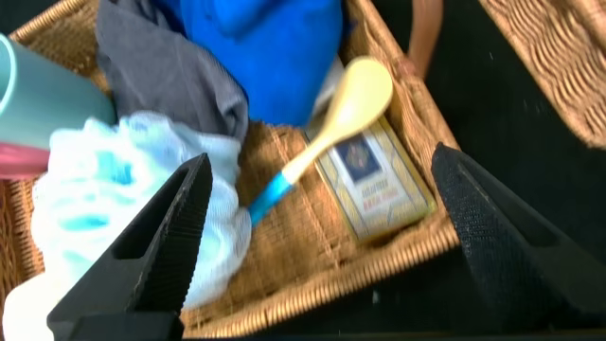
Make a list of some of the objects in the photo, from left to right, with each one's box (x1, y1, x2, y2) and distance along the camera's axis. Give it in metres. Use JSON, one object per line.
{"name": "light teal cup", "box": [0, 34, 116, 150], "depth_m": 0.224}
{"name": "wicker basket", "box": [0, 0, 458, 336], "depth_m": 0.239}
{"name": "light blue cloth", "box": [31, 112, 251, 308], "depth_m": 0.170}
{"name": "gray cloth", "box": [96, 0, 248, 141], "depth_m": 0.265}
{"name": "blue cloth", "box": [154, 0, 343, 126], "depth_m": 0.192}
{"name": "yellow card box", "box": [304, 117, 436, 243], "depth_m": 0.218}
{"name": "wicker basket", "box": [480, 0, 606, 149], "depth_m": 0.190}

